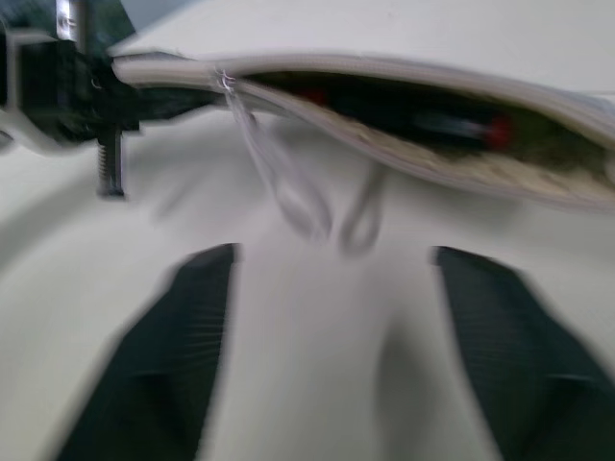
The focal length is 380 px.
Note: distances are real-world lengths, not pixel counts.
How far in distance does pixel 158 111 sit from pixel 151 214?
2.73 inches

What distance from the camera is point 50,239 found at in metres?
0.274

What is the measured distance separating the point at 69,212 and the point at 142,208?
7.4 centimetres

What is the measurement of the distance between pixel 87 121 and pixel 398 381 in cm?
20.8

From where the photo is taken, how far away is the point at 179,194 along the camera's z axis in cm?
25.5

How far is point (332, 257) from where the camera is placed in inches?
6.88

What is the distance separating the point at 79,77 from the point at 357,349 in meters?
0.193

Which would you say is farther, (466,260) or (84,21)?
(84,21)

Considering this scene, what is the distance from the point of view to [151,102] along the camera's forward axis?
212 millimetres

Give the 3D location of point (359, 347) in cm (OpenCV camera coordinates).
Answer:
(2.0, 4.1, 13.3)

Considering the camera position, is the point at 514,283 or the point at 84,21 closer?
the point at 514,283

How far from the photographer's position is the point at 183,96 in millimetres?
210

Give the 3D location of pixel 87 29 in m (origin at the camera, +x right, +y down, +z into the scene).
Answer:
(-0.119, -0.112, 0.208)

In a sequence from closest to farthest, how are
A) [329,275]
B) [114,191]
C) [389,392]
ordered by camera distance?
[389,392] < [329,275] < [114,191]

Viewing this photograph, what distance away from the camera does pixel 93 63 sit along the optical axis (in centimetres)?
20.1

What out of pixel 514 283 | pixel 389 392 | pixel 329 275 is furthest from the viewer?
pixel 329 275

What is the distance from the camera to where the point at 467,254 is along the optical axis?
9.1cm

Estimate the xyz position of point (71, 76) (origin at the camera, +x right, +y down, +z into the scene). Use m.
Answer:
(-0.118, -0.079, 0.192)

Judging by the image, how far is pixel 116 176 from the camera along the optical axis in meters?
0.226

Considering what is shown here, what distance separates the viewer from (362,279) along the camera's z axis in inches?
6.25

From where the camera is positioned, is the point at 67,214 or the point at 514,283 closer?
the point at 514,283

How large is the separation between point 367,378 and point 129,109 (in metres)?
0.190

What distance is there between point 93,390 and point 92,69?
19.4cm
